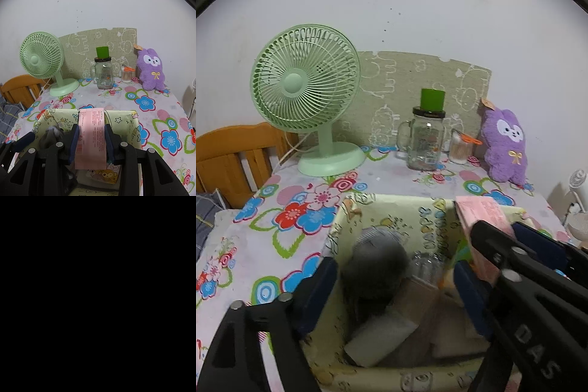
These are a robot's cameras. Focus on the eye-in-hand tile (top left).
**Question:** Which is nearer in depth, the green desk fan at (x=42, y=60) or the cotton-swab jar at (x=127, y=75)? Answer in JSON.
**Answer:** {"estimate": "green desk fan"}

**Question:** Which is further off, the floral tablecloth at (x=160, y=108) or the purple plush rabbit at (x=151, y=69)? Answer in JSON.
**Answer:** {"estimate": "purple plush rabbit"}

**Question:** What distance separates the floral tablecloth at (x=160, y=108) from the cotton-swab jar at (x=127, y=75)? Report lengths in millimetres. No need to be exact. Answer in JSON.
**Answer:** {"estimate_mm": 223}

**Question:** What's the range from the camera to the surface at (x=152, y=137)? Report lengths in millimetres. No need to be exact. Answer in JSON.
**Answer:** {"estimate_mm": 201}

